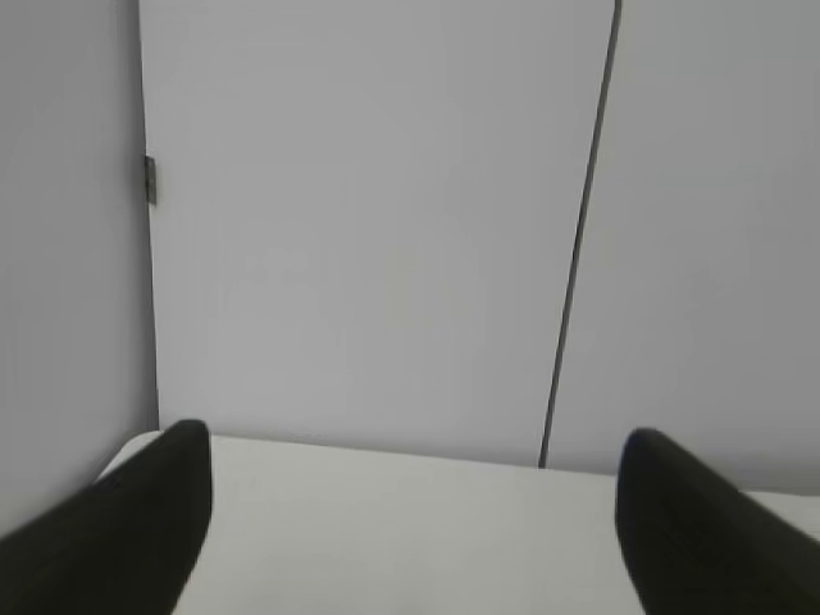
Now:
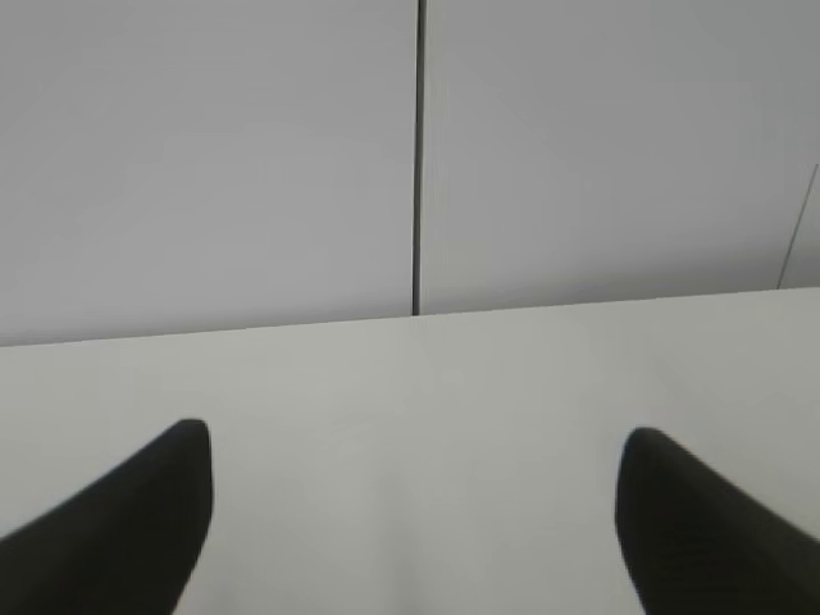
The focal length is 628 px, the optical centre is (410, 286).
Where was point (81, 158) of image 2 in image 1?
[303, 293]
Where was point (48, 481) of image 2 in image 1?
[246, 548]
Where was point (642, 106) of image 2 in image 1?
[772, 308]
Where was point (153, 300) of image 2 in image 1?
[328, 407]
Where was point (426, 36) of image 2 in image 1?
[584, 233]
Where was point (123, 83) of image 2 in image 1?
[347, 244]
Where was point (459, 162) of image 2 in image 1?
[599, 332]
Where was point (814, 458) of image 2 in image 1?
out of view
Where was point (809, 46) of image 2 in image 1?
out of view
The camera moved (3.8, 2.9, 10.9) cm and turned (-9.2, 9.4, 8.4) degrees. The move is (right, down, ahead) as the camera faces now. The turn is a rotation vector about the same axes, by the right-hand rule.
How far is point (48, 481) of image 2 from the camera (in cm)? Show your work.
In image 1: (246, 548)
Lens distortion: small
Corrected for the turn = (246, 548) rotated by (9.2, -9.4, -8.4) degrees = (177, 475)
Parallax in x = 177 − 48 = 129 px
Pixels from centre = 177 − 410 = -233 px
Depth = (focal length × move right − pixels from centre × move ahead) / parallax = (628 × 3.8 − (-233) × 10.9) / 129 = (2386.4 − (-2539.7)) / 129 = 4926.1 / 129 = 38.2 cm
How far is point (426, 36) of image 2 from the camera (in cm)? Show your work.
In image 1: (584, 233)
Lens distortion: small
Corrected for the turn = (584, 233) rotated by (9.2, -9.4, -8.4) degrees = (464, 115)
Parallax in y = 115 − 36 = 79 px
Pixels from centre = 115 − 286 = -171 px
Depth = (focal length × move down − pixels from centre × move ahead) / parallax = (628 × 2.9 − (-171) × 10.9) / 79 = (1821.2 − (-1863.9)) / 79 = 3685.1 / 79 = 46.6 cm
